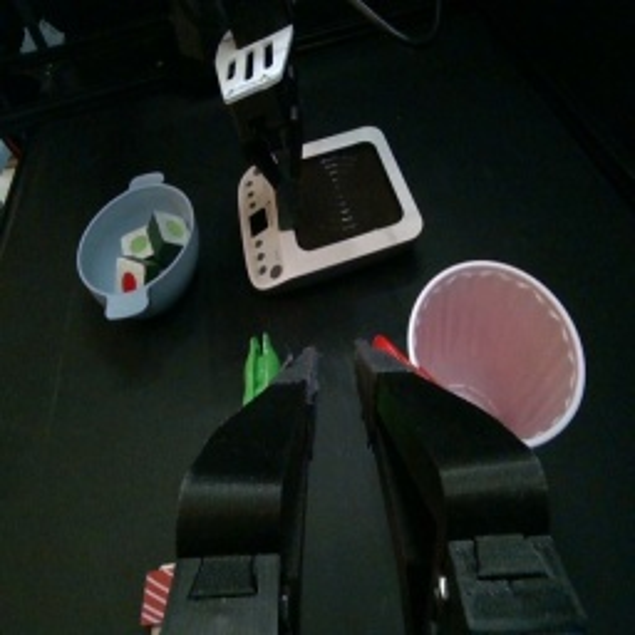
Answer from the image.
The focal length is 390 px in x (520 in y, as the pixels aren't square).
Prompt: Is distance camera to point (55, 489) smaller than 0.24 m? Answer in JSON.
Response: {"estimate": false}

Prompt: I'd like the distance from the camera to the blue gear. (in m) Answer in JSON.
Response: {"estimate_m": null}

Prompt: At which pixel can you see a grey bowl, and how far away, in m? Answer in JSON.
Response: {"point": [105, 229], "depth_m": 0.475}

